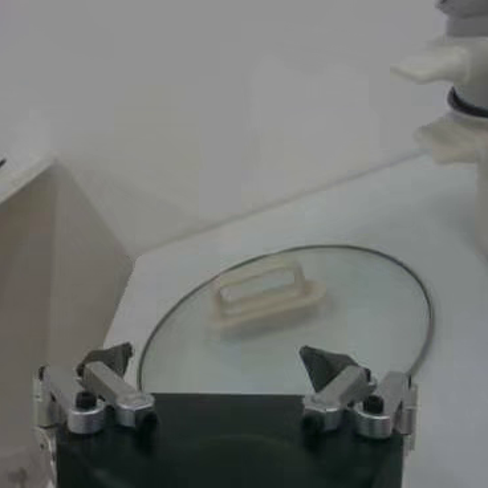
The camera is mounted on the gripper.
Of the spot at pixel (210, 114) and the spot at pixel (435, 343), the spot at pixel (435, 343) is lower.
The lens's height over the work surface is 271 mm.
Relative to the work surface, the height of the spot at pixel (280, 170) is 46 mm.
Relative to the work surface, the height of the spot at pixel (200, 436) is 178 mm.
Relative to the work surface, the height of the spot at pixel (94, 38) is 319 mm.
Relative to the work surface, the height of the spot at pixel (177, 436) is 181 mm.
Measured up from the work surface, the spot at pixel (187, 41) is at 265 mm.
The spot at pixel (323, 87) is 139 mm above the work surface.
